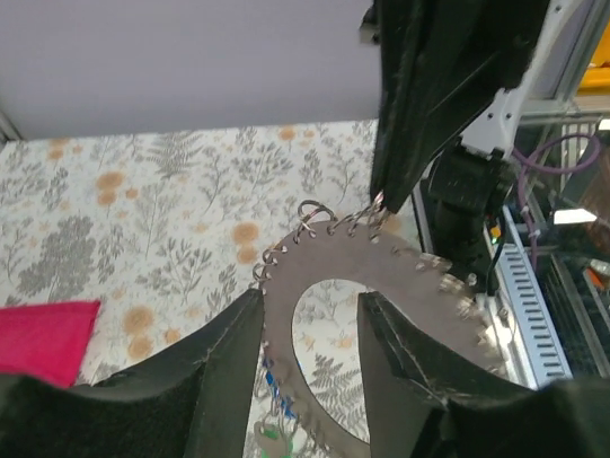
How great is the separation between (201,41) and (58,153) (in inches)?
12.68

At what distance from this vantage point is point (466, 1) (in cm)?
13.9

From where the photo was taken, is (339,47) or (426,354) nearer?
(426,354)

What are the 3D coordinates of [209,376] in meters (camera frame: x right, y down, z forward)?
(-0.018, 0.027, 0.080)

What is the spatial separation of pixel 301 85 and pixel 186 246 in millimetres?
359

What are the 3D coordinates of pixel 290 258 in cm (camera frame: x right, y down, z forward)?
(-0.5, 1.1, 16.4)

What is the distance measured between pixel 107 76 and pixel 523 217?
2.337 ft

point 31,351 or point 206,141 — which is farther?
point 206,141

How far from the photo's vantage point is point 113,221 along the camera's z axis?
0.663 metres

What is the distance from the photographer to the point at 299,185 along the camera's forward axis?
68.4cm

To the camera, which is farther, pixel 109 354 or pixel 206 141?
pixel 206 141

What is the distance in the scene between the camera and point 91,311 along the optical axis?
1.807 feet

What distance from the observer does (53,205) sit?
2.289 ft

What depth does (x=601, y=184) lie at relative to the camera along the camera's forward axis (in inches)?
27.51

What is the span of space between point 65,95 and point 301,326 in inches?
24.36

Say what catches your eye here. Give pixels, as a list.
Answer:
- large dark grey metal keyring (338, 256)

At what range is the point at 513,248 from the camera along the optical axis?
57.3cm

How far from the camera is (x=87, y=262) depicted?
61.6 centimetres
